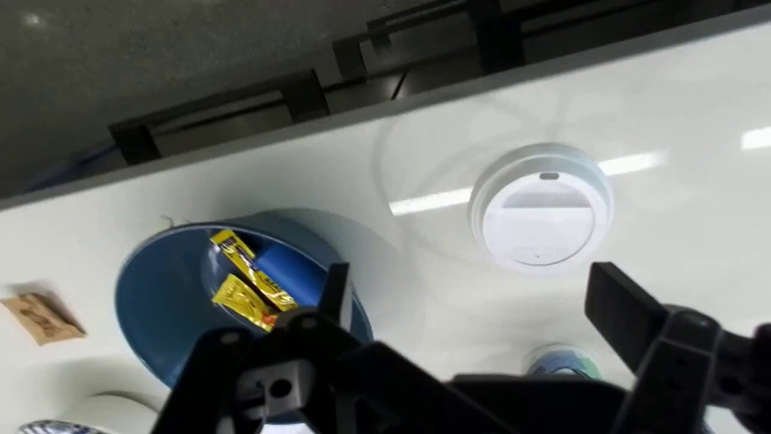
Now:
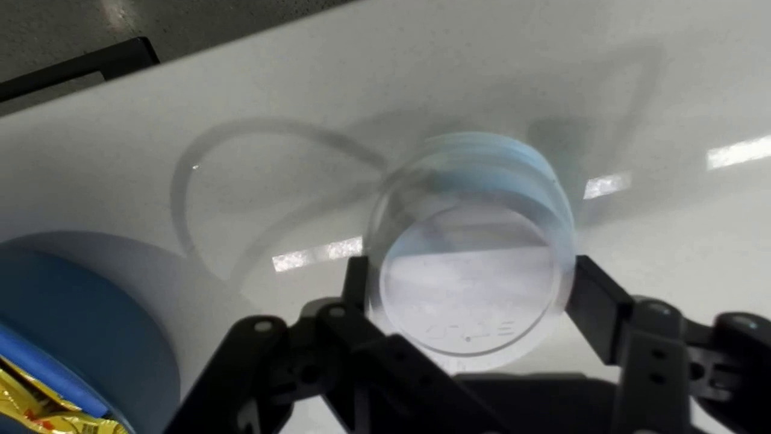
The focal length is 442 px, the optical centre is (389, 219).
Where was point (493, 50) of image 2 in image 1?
[571, 118]
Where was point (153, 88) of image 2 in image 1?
[367, 131]
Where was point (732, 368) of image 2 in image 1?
on the gripper
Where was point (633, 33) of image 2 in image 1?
[655, 112]
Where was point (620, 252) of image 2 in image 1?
[638, 234]
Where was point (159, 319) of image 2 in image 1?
[346, 262]
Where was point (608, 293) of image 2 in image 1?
on the gripper
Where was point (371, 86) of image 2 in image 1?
[496, 135]
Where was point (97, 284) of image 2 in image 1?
[320, 240]
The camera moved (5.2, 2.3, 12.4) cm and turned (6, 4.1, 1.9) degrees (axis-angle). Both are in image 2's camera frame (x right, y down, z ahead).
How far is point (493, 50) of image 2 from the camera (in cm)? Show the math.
Match in image 1: (571, 118)
Lens distortion: small
With the camera's turn undone = (571, 118) rotated by (-6, -4.1, -1.9) degrees = (530, 163)
Parallax in y = 163 − 50 = 113 px
Pixels from centre = 163 − 219 = -56 px
Depth = (focal length × move down − pixels from centre × move ahead) / parallax = (442 × 2.3 − (-56) × 12.4) / 113 = (1016.6 − (-694.4)) / 113 = 1711 / 113 = 15.1 cm
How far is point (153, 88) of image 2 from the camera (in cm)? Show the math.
Match in image 1: (367, 131)
Lens distortion: small
With the camera's turn undone = (367, 131) rotated by (-6, -4.1, -1.9) degrees = (334, 179)
Parallax in x = 334 − 153 = 181 px
Pixels from centre = 334 − 389 = -55 px
Depth = (focal length × move right − pixels from centre × move ahead) / parallax = (442 × 5.2 − (-55) × 12.4) / 181 = (2298.4 − (-682)) / 181 = 2980.4 / 181 = 16.5 cm
